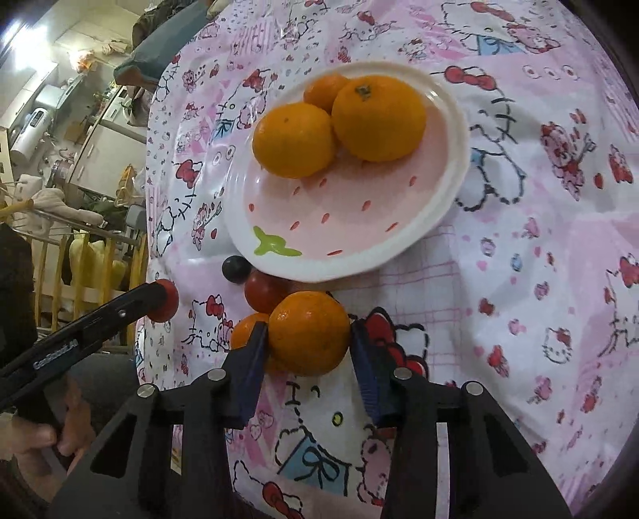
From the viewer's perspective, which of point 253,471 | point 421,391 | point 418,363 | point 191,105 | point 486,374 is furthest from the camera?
point 191,105

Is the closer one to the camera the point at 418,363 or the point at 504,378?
the point at 504,378

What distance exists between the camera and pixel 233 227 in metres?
0.19

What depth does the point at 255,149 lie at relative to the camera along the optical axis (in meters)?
0.17

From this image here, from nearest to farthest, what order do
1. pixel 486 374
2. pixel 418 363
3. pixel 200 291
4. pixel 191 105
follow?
pixel 486 374, pixel 418 363, pixel 200 291, pixel 191 105

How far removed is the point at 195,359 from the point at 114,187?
7.984ft

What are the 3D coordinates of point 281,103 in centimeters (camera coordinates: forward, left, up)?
(20.3, 2.7, 15.8)

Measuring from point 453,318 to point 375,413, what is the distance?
68mm

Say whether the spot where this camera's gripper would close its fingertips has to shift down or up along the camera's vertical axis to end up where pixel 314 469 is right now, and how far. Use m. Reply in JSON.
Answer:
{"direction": "down", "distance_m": 0.095}

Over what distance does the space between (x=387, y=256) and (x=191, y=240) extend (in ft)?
0.69

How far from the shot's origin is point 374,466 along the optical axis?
10.3 cm

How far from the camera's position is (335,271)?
0.13 metres

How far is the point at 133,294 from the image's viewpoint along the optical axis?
0.14 m

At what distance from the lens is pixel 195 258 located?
0.23m

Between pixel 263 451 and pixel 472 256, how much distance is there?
18.7cm

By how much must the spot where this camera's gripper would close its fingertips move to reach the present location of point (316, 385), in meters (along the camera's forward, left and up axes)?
(0.019, -0.004, -0.042)

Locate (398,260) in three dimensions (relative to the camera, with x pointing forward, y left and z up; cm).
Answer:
(13.2, -5.0, 0.3)

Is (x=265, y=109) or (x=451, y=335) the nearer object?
(x=451, y=335)

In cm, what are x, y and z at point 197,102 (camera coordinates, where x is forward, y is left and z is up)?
(32.4, 19.3, 28.2)

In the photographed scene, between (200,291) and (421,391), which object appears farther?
(200,291)

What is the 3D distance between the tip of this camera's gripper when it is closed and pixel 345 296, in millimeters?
36

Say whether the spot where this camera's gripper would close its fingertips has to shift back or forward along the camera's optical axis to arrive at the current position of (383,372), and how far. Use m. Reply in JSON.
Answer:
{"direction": "back", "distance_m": 0.050}

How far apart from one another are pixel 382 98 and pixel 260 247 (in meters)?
0.13

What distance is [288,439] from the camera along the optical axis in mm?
140

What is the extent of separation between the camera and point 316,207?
7.18 inches

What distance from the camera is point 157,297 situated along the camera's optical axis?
0.15m

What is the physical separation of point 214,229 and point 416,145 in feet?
0.62
